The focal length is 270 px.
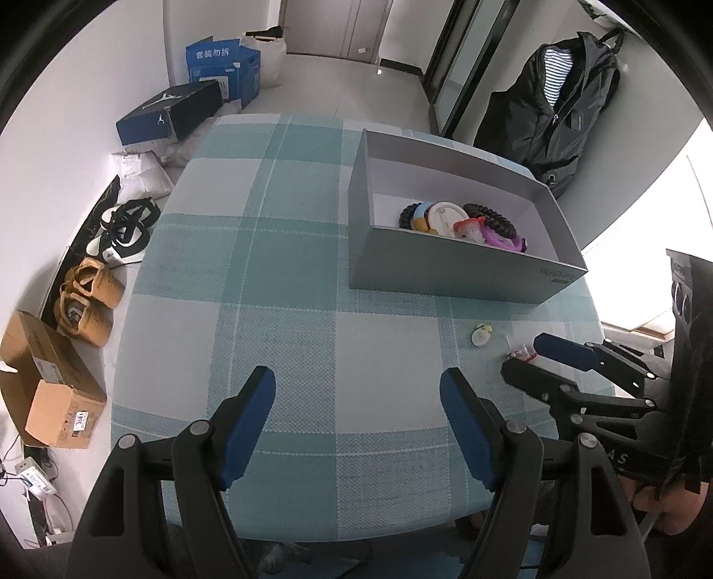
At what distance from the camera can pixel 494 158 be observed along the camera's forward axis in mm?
310

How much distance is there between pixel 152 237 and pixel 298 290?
0.417ft

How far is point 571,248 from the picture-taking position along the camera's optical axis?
0.574 feet

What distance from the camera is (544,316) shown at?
0.683ft

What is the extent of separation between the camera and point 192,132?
0.66 meters

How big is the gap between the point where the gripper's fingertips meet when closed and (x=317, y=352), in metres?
0.04

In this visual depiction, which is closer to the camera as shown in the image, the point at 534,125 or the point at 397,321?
the point at 397,321

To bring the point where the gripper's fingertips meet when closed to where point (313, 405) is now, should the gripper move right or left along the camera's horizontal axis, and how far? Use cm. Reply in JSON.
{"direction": "left", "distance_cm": 2.4}

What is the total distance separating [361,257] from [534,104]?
1.529 feet

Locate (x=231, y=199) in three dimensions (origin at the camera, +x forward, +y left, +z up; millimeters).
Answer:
(193, 100, 83)

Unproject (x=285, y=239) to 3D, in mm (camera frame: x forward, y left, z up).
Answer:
(187, 50, 45)

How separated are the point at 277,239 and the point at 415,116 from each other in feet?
4.79

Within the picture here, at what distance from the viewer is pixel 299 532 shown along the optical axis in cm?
11.1

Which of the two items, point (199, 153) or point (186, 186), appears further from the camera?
point (199, 153)

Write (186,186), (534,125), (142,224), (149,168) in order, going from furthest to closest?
(149,168) > (142,224) > (534,125) > (186,186)

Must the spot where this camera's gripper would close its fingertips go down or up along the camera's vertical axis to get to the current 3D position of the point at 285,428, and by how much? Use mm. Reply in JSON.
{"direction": "down", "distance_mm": 34}

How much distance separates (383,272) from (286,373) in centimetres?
8.2

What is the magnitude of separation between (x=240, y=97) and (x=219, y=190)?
46.23 inches

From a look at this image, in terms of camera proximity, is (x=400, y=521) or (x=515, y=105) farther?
(x=515, y=105)

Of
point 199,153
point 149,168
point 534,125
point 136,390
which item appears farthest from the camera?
point 149,168

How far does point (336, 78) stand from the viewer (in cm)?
130.6

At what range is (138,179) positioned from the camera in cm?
59.6

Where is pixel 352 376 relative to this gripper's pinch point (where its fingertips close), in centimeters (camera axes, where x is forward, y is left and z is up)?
(2.7, 0.2, -0.8)

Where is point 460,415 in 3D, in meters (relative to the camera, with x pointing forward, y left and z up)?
(0.087, -0.037, -0.040)

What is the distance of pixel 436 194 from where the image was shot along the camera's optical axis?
0.22 metres

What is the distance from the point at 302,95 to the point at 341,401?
152.2 cm

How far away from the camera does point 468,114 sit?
2.550 ft
